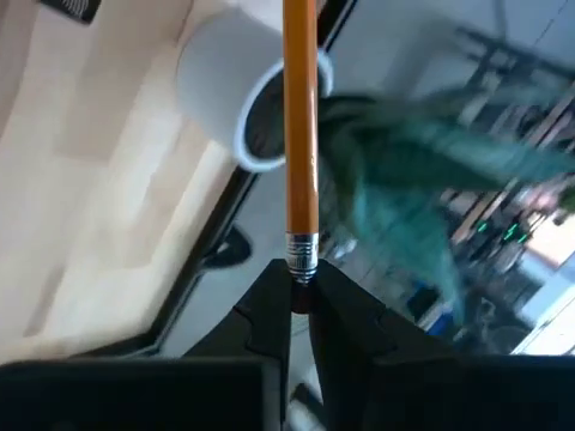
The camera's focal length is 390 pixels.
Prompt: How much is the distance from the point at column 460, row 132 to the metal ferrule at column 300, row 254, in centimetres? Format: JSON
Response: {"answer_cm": 17.3}

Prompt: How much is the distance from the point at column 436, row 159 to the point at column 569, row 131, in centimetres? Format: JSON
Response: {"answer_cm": 294.5}

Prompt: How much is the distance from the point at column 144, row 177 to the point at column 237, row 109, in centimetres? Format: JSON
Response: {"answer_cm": 11.6}

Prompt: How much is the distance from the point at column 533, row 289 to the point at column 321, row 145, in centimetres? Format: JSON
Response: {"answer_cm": 355.0}

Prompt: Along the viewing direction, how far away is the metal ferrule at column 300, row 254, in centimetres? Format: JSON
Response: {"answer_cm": 9.2}

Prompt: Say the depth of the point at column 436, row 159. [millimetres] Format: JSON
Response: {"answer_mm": 218}

